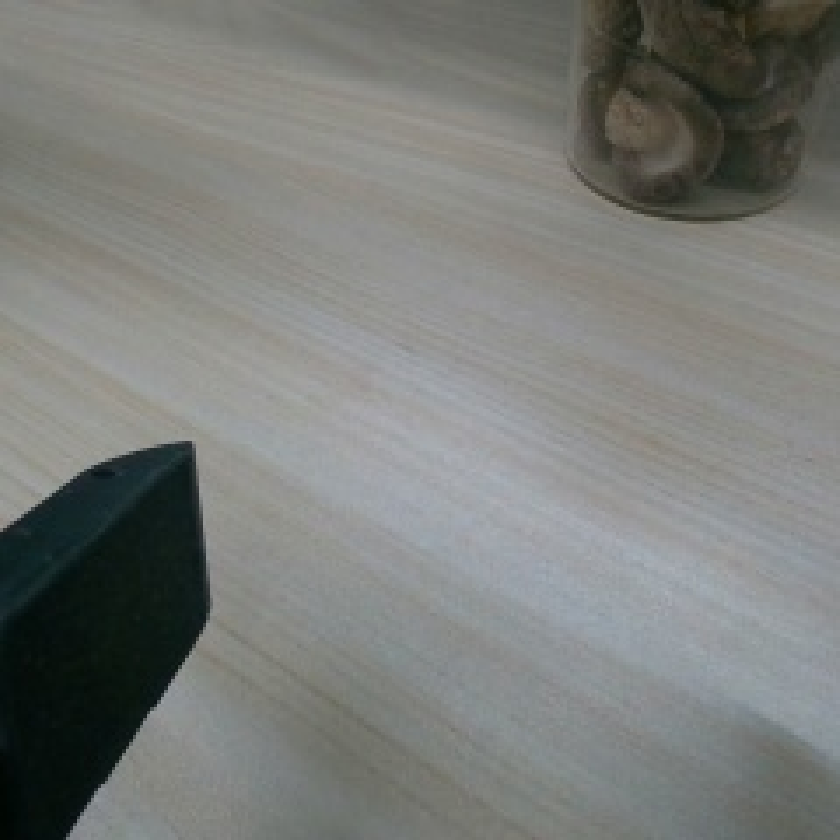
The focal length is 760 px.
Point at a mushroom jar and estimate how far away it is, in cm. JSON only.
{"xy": [705, 75], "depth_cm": 16.7}
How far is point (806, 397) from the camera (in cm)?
15.2
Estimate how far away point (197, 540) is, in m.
0.082
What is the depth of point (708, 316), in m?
0.168
